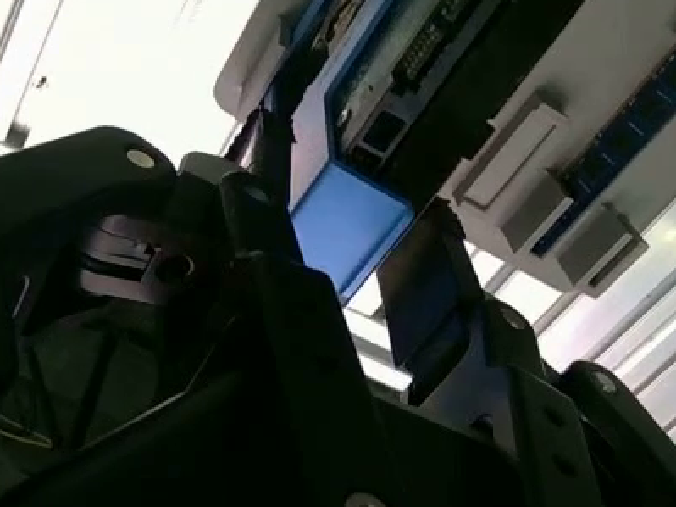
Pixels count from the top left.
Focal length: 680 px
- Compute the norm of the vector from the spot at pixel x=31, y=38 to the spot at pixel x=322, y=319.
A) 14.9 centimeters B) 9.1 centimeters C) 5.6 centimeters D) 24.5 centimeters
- D
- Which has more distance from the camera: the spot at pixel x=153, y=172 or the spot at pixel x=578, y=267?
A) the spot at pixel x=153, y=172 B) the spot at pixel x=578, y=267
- B
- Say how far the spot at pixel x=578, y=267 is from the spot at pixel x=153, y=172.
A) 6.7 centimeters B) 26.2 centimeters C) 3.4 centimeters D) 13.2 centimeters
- B
